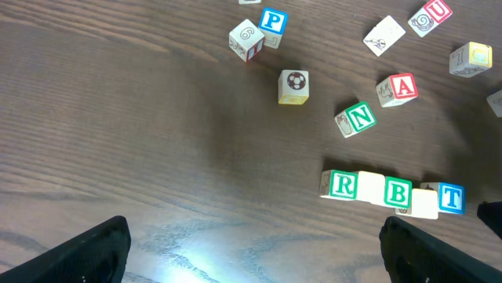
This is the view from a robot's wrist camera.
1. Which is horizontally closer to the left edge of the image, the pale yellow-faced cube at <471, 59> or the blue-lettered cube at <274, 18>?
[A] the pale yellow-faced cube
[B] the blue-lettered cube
[B] the blue-lettered cube
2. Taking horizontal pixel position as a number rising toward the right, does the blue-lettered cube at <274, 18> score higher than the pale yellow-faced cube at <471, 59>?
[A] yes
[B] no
[B] no
